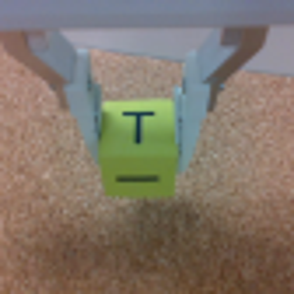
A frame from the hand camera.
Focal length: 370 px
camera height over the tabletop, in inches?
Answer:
Around 7.6 in
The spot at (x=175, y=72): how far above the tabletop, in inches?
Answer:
Around 0.0 in
